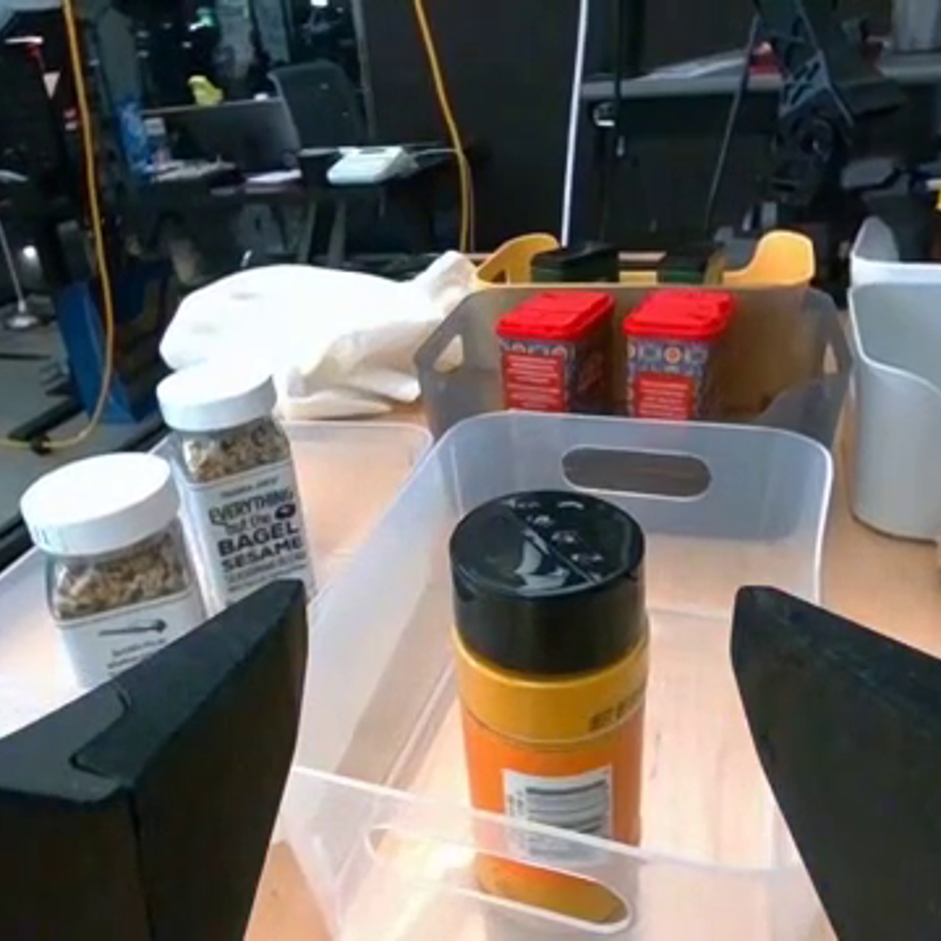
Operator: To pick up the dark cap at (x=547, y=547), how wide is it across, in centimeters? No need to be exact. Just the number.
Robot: 4
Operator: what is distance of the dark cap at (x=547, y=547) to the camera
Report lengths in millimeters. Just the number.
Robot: 190
